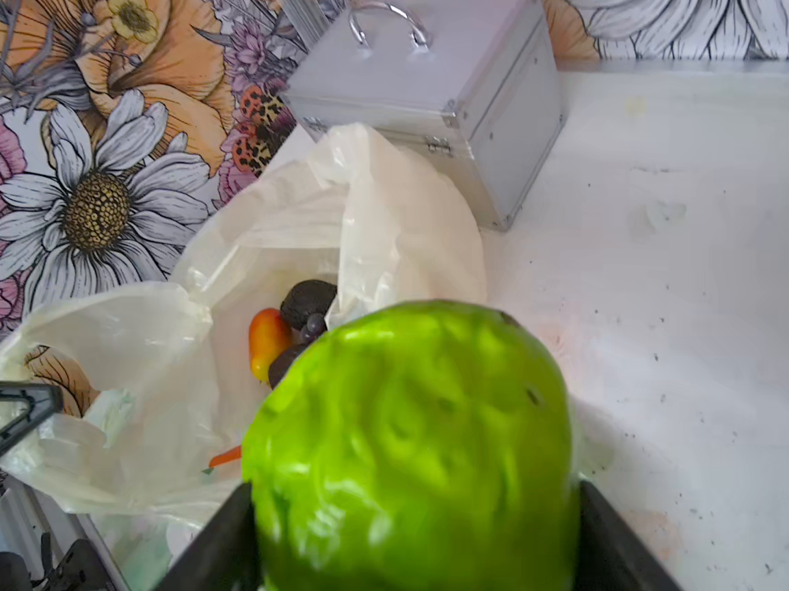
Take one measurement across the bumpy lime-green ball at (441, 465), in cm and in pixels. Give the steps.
Physical span ≈ 6.0 cm
Edge pixels: (243, 465), (571, 465)
Apparent span = 571 - 243 = 328 px
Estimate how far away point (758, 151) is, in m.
0.42
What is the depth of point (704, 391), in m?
0.34
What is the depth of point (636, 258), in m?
0.42
